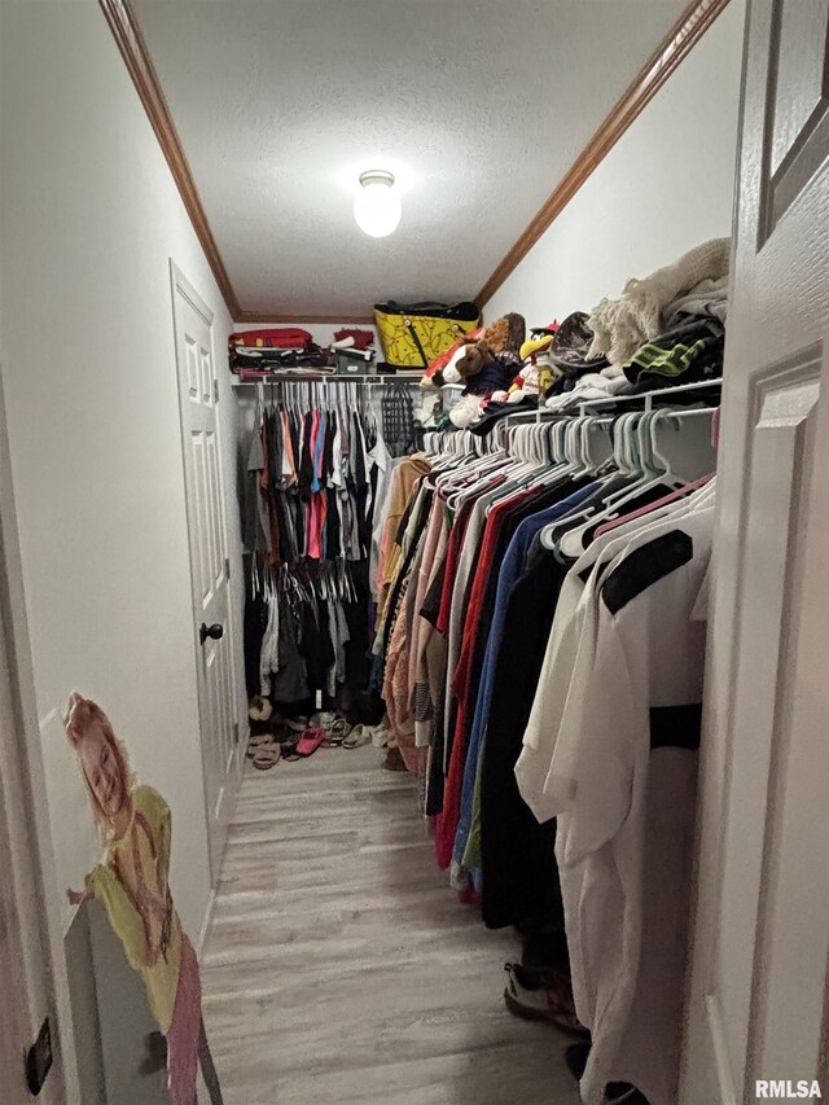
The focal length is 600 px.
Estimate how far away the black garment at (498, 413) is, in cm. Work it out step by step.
Opposite edges: (468, 430), (534, 394)
Real size: about 25.1 cm
Apparent size = sqrt((534 - 468)^2 + (430 - 394)^2) = 75 px
Depth = focal length * real size / apparent size = 600 * 25.1 / 75 = 200.8 cm
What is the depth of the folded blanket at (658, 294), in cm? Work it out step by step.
Opposite edges: (587, 360), (728, 238)
Real size: about 35.6 cm
Apparent size = sqrt((728 - 587)^2 + (360 - 238)^2) = 186 px
Depth = focal length * real size / apparent size = 600 * 35.6 / 186 = 114.8 cm
